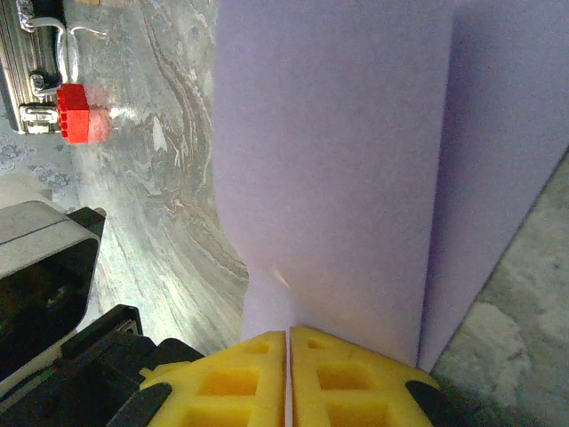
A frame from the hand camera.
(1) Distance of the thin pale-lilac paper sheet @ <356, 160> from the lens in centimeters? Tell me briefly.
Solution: Looking through the camera, the thin pale-lilac paper sheet @ <356, 160> is about 7.1 cm away.
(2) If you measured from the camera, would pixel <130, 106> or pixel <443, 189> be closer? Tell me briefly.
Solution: The nearer to the camera, of pixel <130, 106> and pixel <443, 189>, is pixel <443, 189>.
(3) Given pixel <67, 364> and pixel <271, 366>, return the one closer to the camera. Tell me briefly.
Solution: Comparing pixel <67, 364> and pixel <271, 366>, the smaller distance from the camera belongs to pixel <271, 366>.
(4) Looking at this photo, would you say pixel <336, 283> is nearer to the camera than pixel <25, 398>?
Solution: Yes
